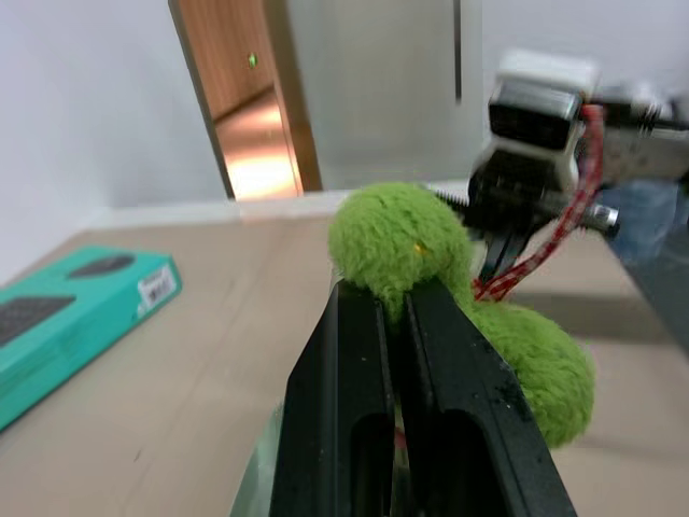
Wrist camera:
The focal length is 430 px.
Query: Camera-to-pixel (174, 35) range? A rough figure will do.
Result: 41 inches
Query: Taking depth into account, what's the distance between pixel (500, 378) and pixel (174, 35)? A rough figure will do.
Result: 48 inches
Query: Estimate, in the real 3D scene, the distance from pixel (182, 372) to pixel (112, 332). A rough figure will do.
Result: 4 inches
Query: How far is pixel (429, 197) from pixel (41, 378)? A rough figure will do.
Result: 16 inches
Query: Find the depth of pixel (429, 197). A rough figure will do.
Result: 4 inches
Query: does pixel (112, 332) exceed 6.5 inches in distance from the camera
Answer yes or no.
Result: Yes
